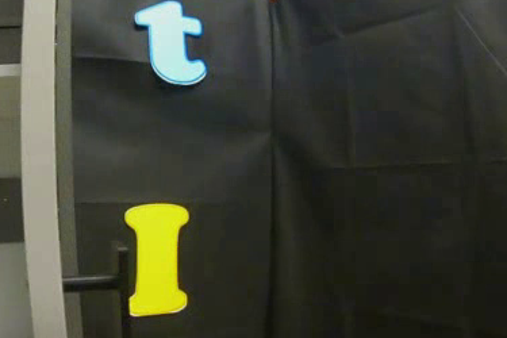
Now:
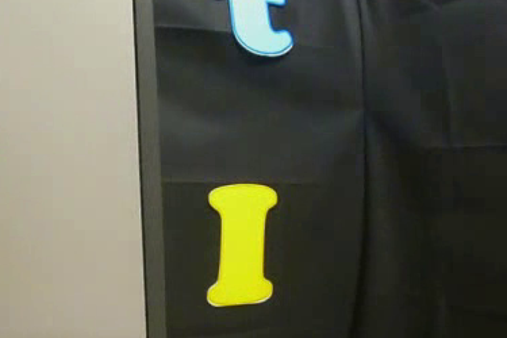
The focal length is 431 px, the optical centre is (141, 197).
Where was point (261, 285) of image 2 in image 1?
[177, 296]
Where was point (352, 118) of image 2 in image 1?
[260, 140]
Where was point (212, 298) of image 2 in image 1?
[132, 308]
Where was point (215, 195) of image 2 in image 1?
[131, 214]
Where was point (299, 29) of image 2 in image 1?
[213, 58]
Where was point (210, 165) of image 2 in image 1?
[126, 187]
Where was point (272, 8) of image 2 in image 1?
[189, 39]
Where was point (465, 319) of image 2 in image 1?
[372, 322]
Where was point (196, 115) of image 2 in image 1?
[113, 140]
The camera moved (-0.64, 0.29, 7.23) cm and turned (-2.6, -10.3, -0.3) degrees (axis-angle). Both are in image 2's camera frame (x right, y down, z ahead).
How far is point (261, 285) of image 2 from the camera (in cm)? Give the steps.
Same point in image 1: (177, 296)
Lens distortion: too large to triangulate
Estimated depth ≈ 98.5 cm
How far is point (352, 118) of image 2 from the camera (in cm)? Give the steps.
Same point in image 1: (260, 140)
Lens distortion: too large to triangulate
Estimated depth ≈ 99.6 cm
